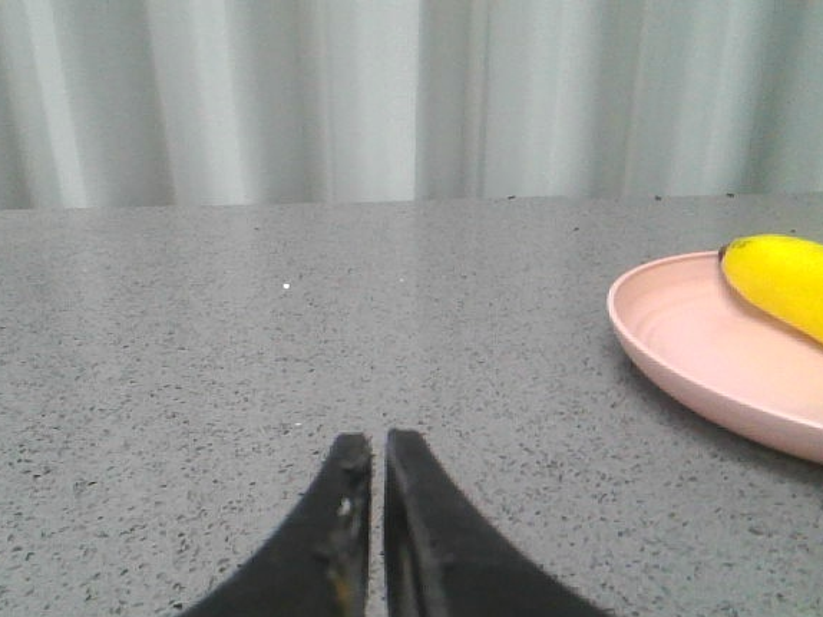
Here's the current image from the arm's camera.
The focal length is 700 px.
The approach depth from the fingertips to the banana is about 236 millimeters.
The side of the gripper that the plate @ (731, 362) is on is the right.
Looking down the gripper's axis, the fingertips are behind the plate by 208 millimeters.
